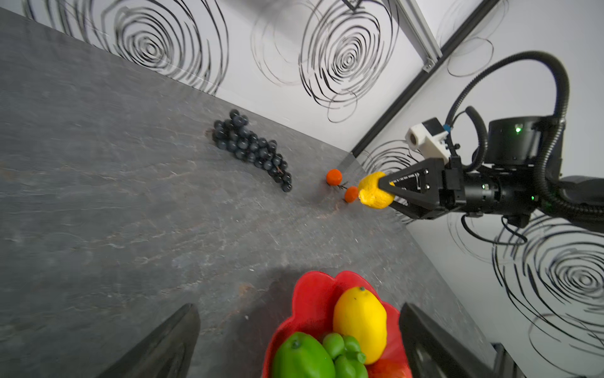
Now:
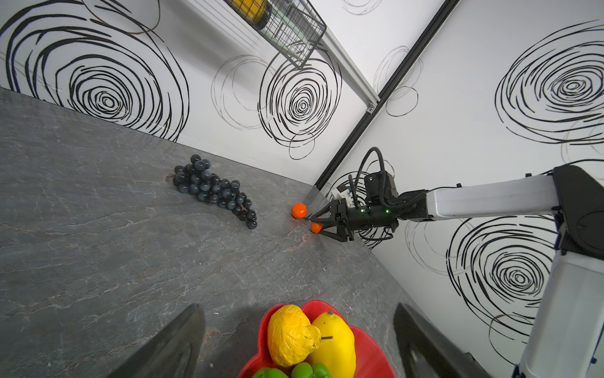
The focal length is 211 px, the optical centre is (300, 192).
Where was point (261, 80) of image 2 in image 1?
[305, 27]
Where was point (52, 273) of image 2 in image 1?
[108, 215]
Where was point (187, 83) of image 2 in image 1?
[227, 30]
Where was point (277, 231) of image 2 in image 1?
[311, 196]
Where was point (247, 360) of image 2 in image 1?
[281, 320]
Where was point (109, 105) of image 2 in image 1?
[152, 52]
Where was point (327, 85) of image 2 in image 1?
[380, 35]
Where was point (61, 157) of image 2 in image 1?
[111, 104]
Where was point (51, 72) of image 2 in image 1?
[97, 14]
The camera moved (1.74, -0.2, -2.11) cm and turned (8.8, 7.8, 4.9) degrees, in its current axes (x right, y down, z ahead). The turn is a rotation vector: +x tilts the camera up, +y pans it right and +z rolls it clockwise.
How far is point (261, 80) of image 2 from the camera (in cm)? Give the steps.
Same point in image 1: (305, 27)
Lens distortion: small, but non-square pixels can throw off triangulation
Estimated depth ≈ 59.7 cm
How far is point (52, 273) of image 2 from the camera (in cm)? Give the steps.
Same point in image 1: (108, 215)
Lens distortion: small
Without the rotation = (108, 215) rotated by (-8.8, -7.8, -4.9) degrees = (43, 276)
Parallax in x = 43 - 52 = -9 px, too small to triangulate
Estimated depth ≈ 20.1 cm
